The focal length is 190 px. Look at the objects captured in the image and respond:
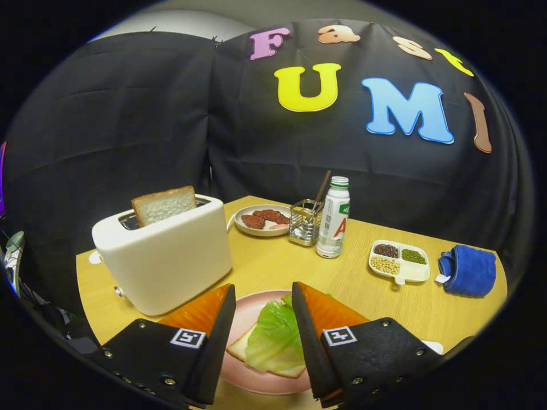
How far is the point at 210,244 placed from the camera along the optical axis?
286 mm

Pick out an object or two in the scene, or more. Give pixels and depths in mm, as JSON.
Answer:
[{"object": "white toaster", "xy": [164, 255], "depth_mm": 211}]

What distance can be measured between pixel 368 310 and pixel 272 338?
18.2 centimetres

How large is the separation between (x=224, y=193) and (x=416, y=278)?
3.414 feet

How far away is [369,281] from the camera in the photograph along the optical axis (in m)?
0.32

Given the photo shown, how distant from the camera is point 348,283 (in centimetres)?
32.3

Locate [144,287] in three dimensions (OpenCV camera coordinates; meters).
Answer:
(-0.177, 0.129, 0.187)

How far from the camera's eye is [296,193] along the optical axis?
83.3cm

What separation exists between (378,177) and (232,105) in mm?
844

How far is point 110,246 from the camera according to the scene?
149 mm

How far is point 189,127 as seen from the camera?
0.89 meters

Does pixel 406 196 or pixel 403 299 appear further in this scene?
pixel 406 196

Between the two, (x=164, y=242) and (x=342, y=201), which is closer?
(x=164, y=242)

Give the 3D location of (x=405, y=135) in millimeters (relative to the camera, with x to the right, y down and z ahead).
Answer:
(477, -291, 503)

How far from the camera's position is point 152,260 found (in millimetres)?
196

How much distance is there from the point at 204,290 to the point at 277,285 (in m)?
0.14

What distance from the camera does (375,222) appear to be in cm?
64.9

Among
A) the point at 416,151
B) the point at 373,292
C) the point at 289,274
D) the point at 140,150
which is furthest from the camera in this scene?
the point at 140,150
